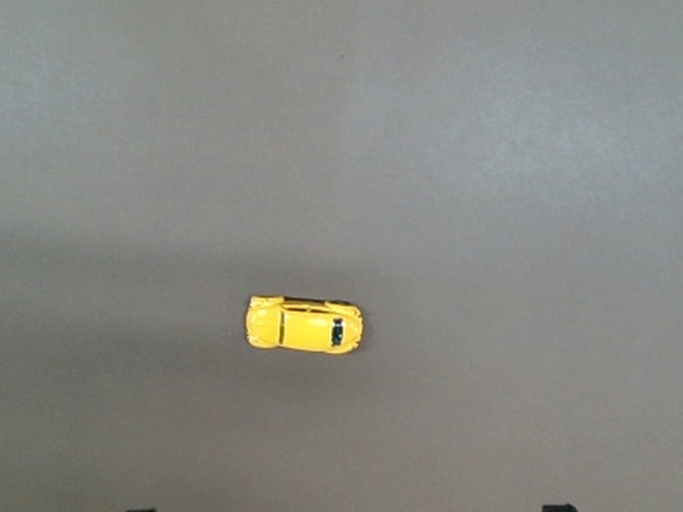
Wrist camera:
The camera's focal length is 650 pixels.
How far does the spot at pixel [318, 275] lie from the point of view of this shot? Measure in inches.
24.1
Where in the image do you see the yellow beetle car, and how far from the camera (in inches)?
[303, 327], 22.9 in
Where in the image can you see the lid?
lid not visible
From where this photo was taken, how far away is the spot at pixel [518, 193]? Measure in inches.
22.7
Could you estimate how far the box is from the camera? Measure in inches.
can't see any box
